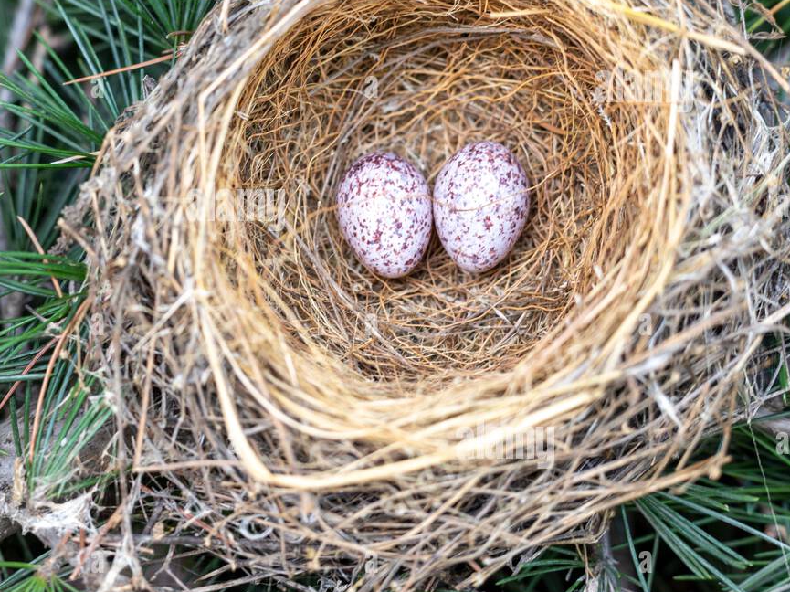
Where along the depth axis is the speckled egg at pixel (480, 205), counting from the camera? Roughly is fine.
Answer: 19 centimeters
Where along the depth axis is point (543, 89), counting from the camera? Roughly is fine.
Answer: 19 centimeters
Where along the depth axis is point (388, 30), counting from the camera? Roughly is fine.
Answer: 19 centimeters
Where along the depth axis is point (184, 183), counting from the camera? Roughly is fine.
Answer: 16 centimeters
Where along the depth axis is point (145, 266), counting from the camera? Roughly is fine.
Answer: 16 centimeters
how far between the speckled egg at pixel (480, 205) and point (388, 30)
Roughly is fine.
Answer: 3 centimeters
